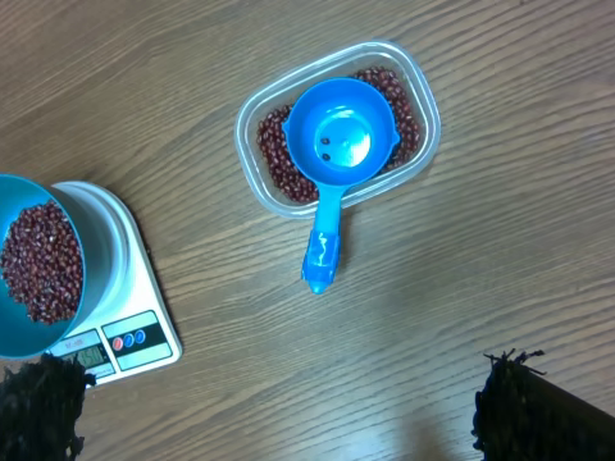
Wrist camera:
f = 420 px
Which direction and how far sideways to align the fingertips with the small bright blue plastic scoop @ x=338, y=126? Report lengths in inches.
Should be 1.8 inches to the right.
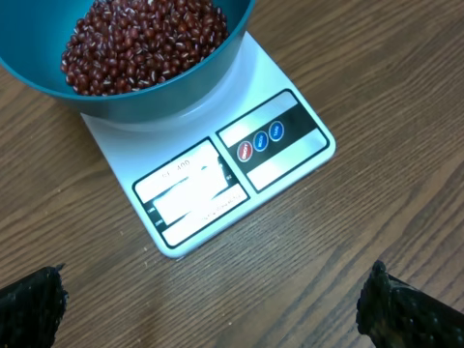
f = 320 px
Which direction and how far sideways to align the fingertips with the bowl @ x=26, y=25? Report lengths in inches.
Should be 5.1 inches to the left.
